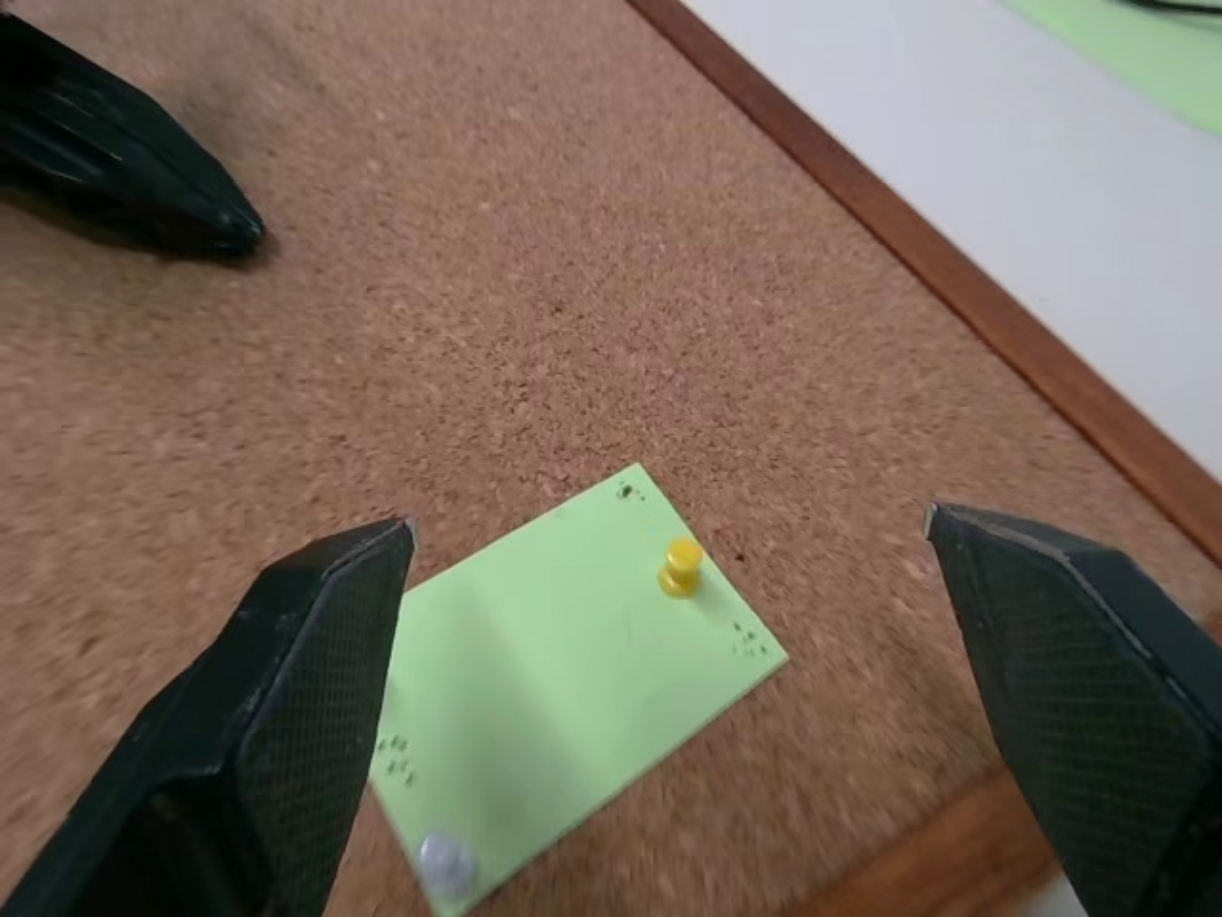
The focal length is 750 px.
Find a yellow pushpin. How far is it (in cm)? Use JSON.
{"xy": [680, 574], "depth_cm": 14.2}
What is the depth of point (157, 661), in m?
0.130
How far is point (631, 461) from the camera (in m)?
0.164
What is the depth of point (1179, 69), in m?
0.316
